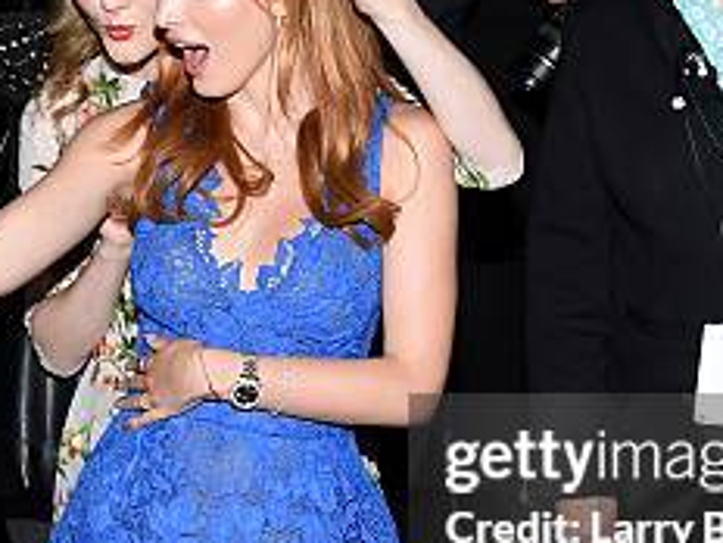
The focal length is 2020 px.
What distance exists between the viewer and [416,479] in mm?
3739

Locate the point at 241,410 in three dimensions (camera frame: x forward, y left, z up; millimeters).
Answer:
(2556, 152, -176)

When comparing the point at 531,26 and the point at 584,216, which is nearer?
the point at 584,216

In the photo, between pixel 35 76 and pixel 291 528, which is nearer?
pixel 291 528

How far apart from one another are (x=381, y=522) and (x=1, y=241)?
622 millimetres

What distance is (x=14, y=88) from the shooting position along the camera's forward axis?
314cm

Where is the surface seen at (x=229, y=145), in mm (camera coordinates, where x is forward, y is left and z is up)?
(2536, 166, 159)

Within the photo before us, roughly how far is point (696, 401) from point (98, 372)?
0.86m

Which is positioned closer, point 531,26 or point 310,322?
point 310,322

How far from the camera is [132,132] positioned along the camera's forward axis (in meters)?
2.59

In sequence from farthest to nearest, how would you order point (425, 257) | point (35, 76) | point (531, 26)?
point (531, 26), point (35, 76), point (425, 257)

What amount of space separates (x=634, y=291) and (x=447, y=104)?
39 centimetres

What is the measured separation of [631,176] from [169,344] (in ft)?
2.21

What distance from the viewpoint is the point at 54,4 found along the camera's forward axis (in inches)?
121

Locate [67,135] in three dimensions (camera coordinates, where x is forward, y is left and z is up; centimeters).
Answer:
(296, 43, 20)

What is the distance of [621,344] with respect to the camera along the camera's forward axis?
112 inches

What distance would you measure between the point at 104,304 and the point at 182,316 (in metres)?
0.17

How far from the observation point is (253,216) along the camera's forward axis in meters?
2.56

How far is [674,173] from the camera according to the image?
2715 millimetres

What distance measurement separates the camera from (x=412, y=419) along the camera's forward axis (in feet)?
8.46

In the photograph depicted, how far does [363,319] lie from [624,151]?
44 cm

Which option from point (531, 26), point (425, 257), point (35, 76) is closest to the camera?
point (425, 257)

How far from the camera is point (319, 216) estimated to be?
8.27ft
